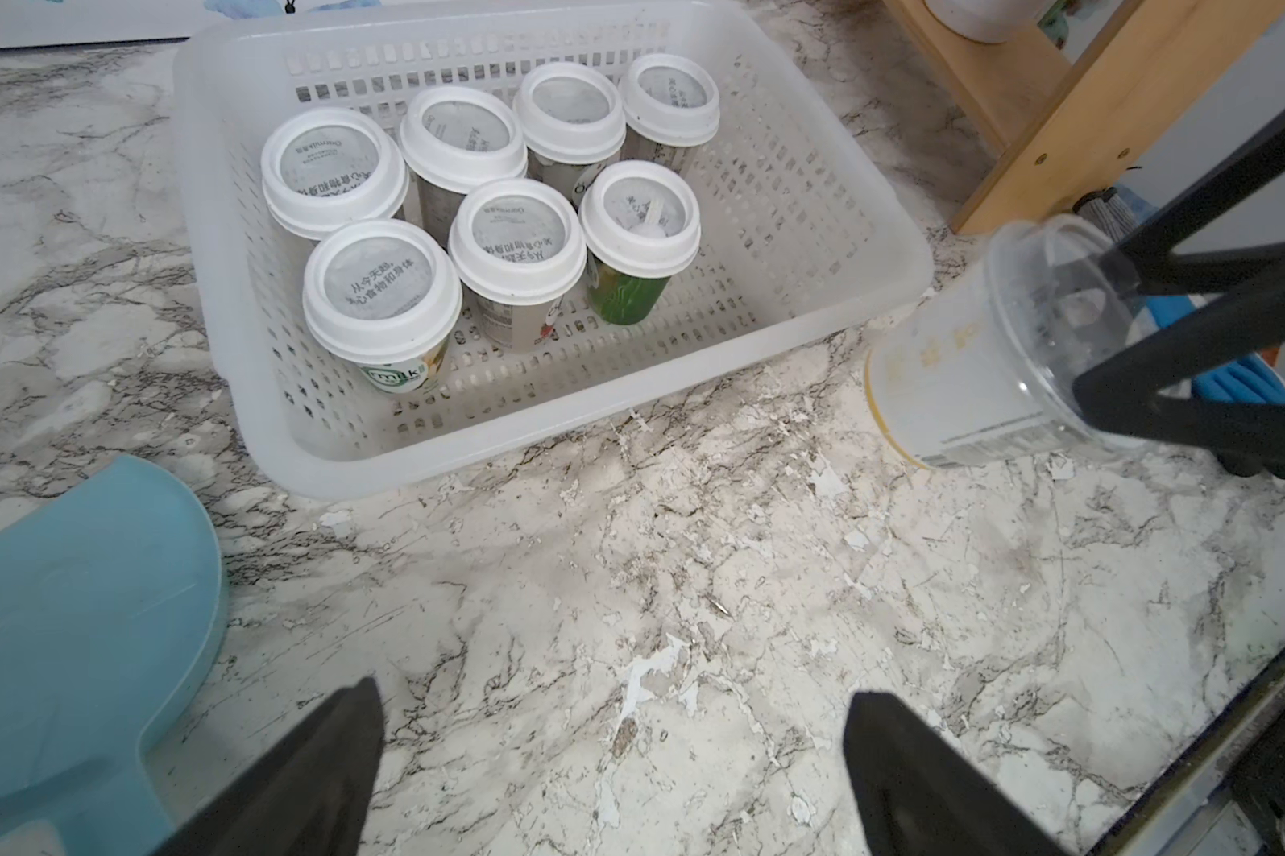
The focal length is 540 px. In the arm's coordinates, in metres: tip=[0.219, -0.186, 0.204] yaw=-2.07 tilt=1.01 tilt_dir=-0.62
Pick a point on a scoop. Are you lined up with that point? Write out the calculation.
Scoop: at (14, 626)
Spot straight below the gripper: (537, 734)
Error right in the image ~ -0.235 m
Error up in the image ~ 0.038 m
Image right, in the arm's axes = (cos(yaw), sin(yaw)) = (cos(-2.07), sin(-2.07)) = (-0.479, -0.878)
Image up, in the arm's axes = (-sin(yaw), cos(yaw)) = (0.878, -0.479)
Move = error right * image right + error up * image up = -0.235 * (-0.479, -0.878) + 0.038 * (0.878, -0.479) = (0.146, 0.188) m
New position = tip + move = (0.219, -0.186) + (0.146, 0.188) = (0.365, 0.002) m
Length of the move = sqrt(0.146**2 + 0.188**2) = 0.238 m
Lined up (within 0.02 m)? 0.238 >= 0.02, so no
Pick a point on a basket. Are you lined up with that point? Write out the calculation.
Basket: at (835, 199)
Spot straight below the gripper: (537, 734)
Error right in the image ~ 0.152 m
Error up in the image ~ 0.258 m
Image right, in the arm's axes = (cos(yaw), sin(yaw)) = (cos(-2.07), sin(-2.07)) = (-0.479, -0.878)
Image up, in the arm's axes = (-sin(yaw), cos(yaw)) = (0.878, -0.479)
Move = error right * image right + error up * image up = 0.152 * (-0.479, -0.878) + 0.258 * (0.878, -0.479) = (0.154, -0.257) m
New position = tip + move = (0.219, -0.186) + (0.154, -0.257) = (0.373, -0.443) m
Length of the move = sqrt(0.154**2 + (-0.257)**2) = 0.300 m
Lined up (within 0.02 m)? 0.300 >= 0.02, so no
